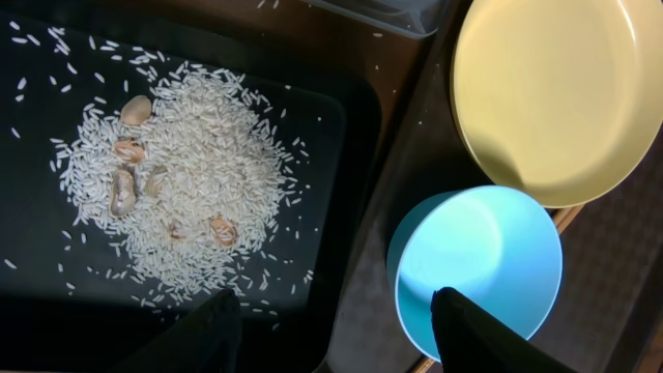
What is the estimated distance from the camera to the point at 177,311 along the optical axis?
21.9 cm

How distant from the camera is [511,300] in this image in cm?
24.5

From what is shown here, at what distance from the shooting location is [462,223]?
0.252 meters

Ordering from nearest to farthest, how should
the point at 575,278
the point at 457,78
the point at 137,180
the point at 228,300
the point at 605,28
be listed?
the point at 228,300 < the point at 137,180 < the point at 457,78 < the point at 605,28 < the point at 575,278

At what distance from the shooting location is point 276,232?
8.90 inches

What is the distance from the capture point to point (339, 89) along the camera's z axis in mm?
206

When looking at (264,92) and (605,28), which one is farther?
(605,28)

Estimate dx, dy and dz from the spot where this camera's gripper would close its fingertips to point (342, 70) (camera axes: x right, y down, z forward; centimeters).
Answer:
(0.5, -9.7, 8.7)

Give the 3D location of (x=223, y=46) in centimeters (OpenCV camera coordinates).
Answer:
(-5.8, -7.3, 17.4)

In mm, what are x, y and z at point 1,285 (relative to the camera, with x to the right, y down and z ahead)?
(-194, 57, 195)

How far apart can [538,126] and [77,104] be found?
312mm

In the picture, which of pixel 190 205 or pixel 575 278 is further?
pixel 575 278

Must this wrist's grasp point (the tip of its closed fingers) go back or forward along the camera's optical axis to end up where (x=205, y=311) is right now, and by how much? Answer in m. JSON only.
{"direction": "back", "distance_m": 0.019}

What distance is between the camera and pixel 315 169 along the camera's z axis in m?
0.226

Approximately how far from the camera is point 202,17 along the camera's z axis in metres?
0.200

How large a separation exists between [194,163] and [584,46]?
29.7 cm

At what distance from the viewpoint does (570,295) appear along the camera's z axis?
0.291 meters

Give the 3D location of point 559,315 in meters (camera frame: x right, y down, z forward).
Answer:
(0.198, 0.112, 0.291)

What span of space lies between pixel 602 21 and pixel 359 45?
18.9cm

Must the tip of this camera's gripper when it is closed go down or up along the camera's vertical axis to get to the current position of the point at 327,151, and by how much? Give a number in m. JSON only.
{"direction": "up", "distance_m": 0.057}

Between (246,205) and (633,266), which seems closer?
(246,205)

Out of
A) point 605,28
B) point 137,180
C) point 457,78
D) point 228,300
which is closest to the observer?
point 228,300

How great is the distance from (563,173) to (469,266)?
10.8cm

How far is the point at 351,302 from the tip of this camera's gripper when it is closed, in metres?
0.159

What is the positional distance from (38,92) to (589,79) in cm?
37.4

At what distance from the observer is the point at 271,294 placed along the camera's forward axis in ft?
0.761

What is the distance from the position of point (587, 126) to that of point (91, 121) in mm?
352
